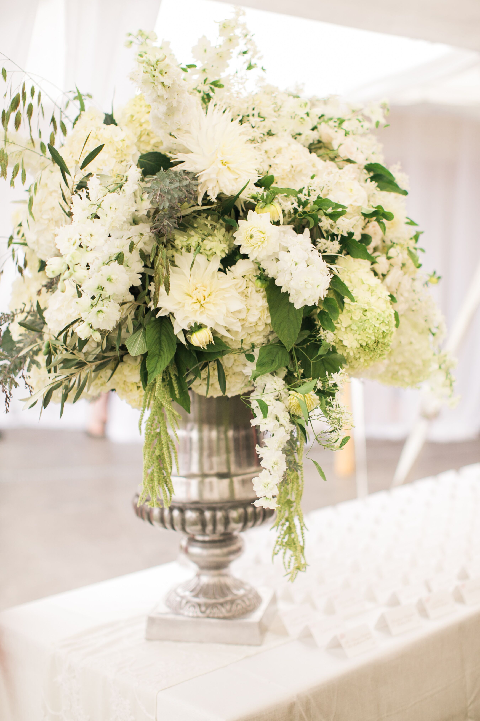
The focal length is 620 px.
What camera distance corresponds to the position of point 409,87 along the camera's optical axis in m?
1.95

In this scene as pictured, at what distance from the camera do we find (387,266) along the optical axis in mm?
1003

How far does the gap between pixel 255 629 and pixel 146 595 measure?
320mm

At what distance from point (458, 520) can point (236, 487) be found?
2.66 ft

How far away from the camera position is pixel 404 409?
5309 millimetres

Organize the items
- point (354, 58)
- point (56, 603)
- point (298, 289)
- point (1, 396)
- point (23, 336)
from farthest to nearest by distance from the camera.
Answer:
point (354, 58)
point (1, 396)
point (56, 603)
point (23, 336)
point (298, 289)

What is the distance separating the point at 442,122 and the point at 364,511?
4490 millimetres

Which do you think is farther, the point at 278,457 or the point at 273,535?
the point at 273,535

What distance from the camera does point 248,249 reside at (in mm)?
808

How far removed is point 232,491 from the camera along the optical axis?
103cm

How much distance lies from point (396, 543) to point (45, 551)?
249 cm

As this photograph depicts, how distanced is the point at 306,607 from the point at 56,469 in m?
4.06

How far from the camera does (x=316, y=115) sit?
103 centimetres

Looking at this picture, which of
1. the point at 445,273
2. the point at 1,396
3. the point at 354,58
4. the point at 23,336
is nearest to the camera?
the point at 23,336

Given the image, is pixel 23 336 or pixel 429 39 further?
pixel 429 39

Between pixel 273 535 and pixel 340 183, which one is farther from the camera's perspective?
pixel 273 535

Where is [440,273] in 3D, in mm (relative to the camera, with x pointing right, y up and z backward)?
(1658, 724, -5145)

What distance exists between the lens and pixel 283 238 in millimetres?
828

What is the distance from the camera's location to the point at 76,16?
114 centimetres

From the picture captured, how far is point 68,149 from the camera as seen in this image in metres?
0.91

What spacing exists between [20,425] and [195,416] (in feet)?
13.1

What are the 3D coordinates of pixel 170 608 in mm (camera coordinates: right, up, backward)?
(-121, -429, -1076)

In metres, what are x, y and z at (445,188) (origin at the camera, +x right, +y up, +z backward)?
(1.74, 1.45, -5.27)
